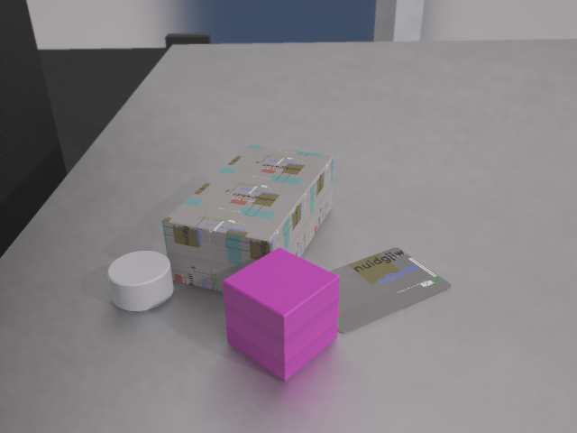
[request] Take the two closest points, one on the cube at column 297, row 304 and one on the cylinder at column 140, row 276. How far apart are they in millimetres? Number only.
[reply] 55
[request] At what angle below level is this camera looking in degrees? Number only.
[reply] 29
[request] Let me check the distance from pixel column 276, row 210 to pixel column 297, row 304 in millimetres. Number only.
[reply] 90
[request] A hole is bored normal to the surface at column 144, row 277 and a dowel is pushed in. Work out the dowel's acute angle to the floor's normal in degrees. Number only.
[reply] 1
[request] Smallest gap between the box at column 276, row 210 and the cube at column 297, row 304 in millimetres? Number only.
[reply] 5
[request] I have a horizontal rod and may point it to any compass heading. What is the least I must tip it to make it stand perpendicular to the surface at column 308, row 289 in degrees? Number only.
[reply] 90
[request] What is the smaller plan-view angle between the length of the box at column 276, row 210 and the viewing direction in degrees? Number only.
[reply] 21
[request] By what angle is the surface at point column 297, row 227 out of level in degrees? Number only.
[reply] 90
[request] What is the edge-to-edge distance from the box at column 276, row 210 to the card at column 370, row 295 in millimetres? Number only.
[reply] 7
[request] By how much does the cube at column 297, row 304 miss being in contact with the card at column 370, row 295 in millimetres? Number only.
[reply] 5
